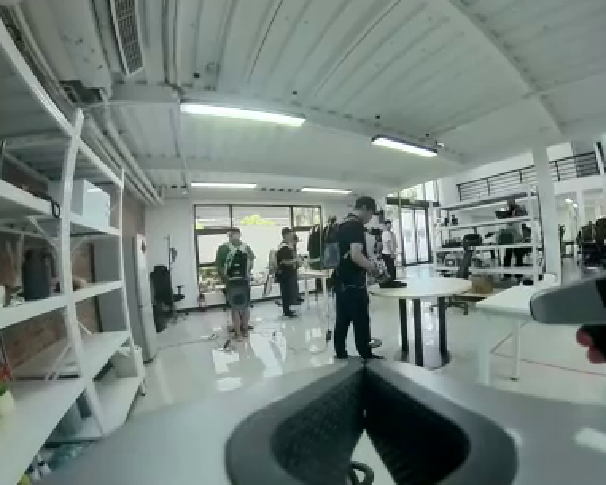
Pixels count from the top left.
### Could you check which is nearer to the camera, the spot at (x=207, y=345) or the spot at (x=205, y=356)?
The spot at (x=205, y=356)

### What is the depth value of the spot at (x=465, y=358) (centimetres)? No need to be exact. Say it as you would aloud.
One hundred seventy-six centimetres

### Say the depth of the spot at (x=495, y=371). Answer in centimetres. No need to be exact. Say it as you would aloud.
One hundred forty-three centimetres

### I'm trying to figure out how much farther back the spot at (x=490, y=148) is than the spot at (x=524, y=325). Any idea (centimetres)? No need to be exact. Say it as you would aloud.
One hundred forty centimetres

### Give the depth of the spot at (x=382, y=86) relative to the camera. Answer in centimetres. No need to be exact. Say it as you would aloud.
Two hundred twenty-nine centimetres

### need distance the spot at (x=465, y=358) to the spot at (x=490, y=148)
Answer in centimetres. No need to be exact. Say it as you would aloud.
Three hundred ninety-three centimetres

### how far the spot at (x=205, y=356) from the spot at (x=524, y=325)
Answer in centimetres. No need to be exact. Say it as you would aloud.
Three hundred ninety-four centimetres

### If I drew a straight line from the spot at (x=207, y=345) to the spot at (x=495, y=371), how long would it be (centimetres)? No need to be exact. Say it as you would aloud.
Three hundred thirty-nine centimetres

